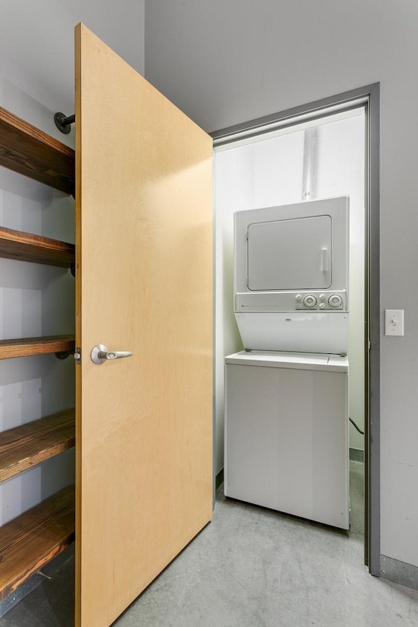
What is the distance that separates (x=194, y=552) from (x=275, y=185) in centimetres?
269

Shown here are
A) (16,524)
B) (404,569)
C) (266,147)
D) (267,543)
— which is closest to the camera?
(16,524)

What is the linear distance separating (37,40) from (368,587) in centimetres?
262

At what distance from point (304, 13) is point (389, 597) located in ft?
8.53

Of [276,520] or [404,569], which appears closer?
[404,569]

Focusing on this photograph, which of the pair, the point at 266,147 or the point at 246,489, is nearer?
the point at 246,489

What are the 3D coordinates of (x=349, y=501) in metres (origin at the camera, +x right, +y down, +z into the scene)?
(0.84, 1.12, 1.95)

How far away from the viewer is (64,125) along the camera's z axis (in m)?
1.38

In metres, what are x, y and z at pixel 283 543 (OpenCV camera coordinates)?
(0.38, 1.17, 1.67)

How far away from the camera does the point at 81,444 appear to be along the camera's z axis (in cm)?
105

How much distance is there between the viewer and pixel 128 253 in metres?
1.24

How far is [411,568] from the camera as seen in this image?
55.2 inches

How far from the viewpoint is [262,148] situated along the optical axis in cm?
288

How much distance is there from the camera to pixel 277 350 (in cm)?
224

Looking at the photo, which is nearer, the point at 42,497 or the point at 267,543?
the point at 42,497

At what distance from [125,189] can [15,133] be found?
1.21 ft

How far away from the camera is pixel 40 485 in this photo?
52.7 inches

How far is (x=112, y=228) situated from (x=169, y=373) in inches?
26.2

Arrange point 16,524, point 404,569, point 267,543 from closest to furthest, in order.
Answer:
1. point 16,524
2. point 404,569
3. point 267,543

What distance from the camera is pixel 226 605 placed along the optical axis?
130cm

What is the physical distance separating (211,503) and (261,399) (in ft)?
2.11

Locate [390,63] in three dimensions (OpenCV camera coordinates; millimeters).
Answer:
(777, -1074, 1406)

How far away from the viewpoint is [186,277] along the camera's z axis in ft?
5.19
